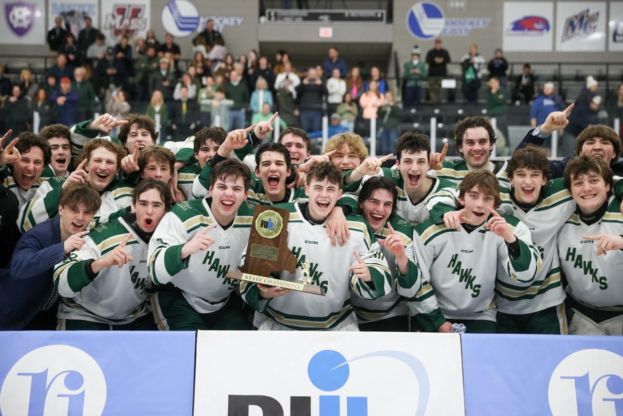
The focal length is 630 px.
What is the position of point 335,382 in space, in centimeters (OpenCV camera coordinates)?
(15, 108, 389)

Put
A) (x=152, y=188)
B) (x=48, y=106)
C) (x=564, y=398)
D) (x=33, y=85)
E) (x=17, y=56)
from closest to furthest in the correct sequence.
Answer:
1. (x=564, y=398)
2. (x=152, y=188)
3. (x=48, y=106)
4. (x=33, y=85)
5. (x=17, y=56)

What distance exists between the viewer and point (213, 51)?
1814 cm

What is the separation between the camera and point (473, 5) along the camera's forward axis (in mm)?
20219

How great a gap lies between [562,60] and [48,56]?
51.6ft

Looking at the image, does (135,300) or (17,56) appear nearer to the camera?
(135,300)

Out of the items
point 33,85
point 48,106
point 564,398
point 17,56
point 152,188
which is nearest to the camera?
point 564,398

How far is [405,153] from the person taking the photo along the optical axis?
514cm

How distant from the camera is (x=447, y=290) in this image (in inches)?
189

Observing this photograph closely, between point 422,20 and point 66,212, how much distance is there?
57.1ft

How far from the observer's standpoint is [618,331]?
4855 mm

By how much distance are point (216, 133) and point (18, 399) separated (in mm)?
2783

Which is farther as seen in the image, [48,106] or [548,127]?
[48,106]

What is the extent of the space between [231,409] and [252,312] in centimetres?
132

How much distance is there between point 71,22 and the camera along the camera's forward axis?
19547 millimetres

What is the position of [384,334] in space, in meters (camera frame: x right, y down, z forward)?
(0.46, 0.80, 3.98)

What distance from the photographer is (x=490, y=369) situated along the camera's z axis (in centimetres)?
392

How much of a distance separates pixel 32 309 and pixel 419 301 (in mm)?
2873

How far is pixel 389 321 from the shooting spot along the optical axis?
198 inches

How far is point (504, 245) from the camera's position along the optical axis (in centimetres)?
472

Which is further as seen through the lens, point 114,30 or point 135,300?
point 114,30

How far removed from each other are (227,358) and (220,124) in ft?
24.2

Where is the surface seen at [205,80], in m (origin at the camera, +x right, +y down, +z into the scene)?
(-2.37, -2.86, 14.11)
